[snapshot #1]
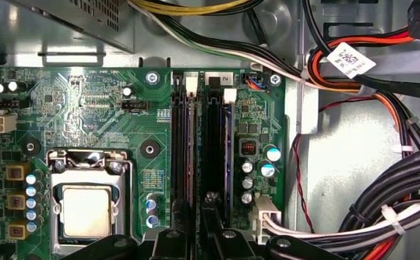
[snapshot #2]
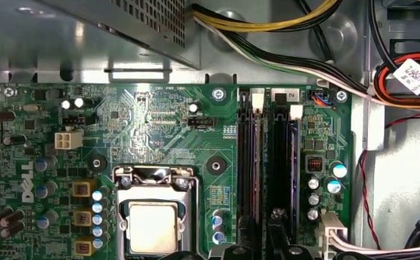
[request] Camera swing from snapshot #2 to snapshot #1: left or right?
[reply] right
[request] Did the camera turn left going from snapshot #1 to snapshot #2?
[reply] yes
